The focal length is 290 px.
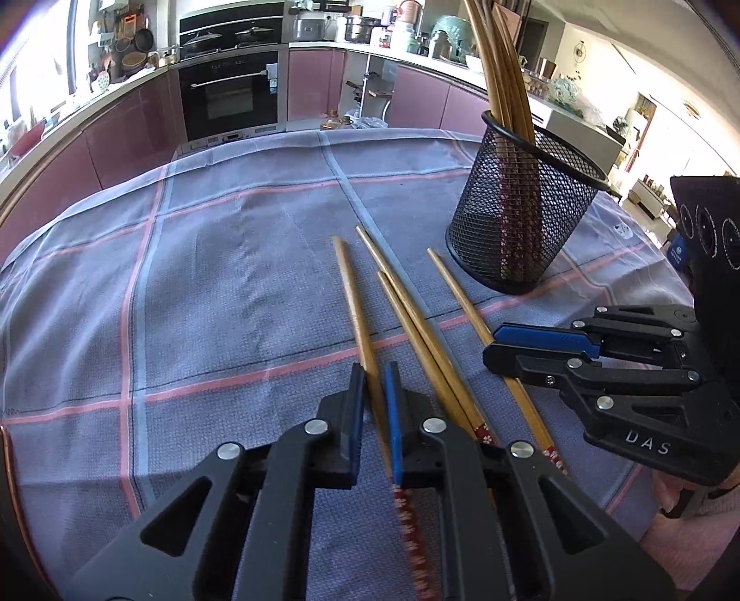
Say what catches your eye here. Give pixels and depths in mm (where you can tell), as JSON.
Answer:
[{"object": "oven", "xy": [231, 97], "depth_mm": 1543}, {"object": "checked blue-grey tablecloth", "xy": [208, 278], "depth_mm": 149}, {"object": "black mesh holder", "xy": [518, 222]}]

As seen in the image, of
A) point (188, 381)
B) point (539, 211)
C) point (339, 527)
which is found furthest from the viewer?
point (539, 211)

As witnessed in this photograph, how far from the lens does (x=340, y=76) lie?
1.598m

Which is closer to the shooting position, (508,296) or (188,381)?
(188,381)

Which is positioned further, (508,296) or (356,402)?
(508,296)

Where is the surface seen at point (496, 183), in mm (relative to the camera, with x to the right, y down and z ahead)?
(70, -65, 141)

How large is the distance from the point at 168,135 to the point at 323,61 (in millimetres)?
1287

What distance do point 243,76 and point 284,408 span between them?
91.34 inches

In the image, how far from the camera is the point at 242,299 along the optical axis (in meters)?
0.145

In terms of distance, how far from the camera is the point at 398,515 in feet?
0.302

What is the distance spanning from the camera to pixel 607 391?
0.253 ft

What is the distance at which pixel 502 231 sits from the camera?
0.153 meters

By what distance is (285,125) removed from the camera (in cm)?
194.4

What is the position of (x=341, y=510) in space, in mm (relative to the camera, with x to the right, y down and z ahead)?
(-13, 85, 91)

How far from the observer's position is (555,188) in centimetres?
11.7

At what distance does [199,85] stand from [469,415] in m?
2.365

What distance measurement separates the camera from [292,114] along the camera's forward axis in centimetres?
189.1

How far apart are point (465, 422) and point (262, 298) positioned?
12.1cm
